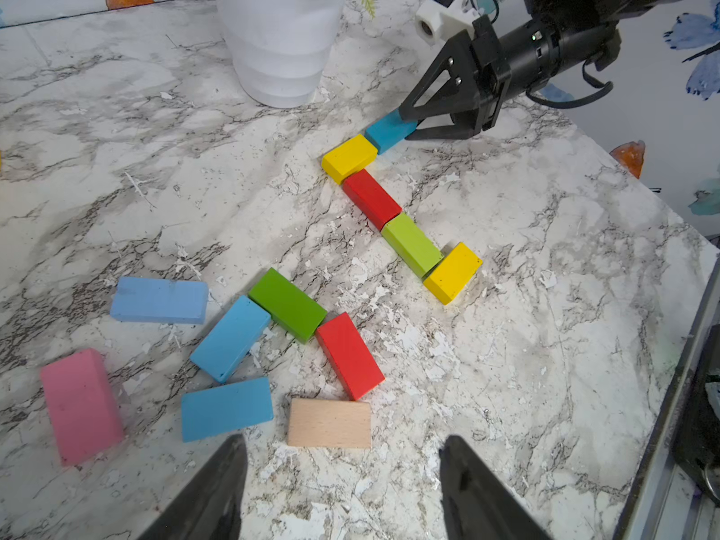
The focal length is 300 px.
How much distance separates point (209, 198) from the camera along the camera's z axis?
27.7cm

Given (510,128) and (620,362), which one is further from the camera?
(510,128)

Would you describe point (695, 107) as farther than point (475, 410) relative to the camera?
Yes

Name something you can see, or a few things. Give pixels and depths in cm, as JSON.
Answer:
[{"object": "tan block", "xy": [329, 423], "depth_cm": 21.4}]

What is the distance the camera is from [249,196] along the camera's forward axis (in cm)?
29.1

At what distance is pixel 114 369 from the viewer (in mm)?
202

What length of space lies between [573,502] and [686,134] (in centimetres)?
54.3

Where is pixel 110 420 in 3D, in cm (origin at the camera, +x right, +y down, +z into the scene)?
(-15.7, 8.8, 17.8)

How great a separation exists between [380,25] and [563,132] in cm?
32.6

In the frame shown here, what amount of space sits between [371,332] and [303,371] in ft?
0.221

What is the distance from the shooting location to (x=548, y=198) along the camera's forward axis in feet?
1.367

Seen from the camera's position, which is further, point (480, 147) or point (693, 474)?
point (480, 147)

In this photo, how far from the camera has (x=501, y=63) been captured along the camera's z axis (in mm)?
294

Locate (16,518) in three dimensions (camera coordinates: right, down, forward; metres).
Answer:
(-0.198, 0.134, 0.160)

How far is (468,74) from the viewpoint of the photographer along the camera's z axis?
0.991 feet

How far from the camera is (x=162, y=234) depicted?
251mm

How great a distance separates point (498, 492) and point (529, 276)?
12.76 inches

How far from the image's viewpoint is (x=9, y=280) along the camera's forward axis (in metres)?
0.206
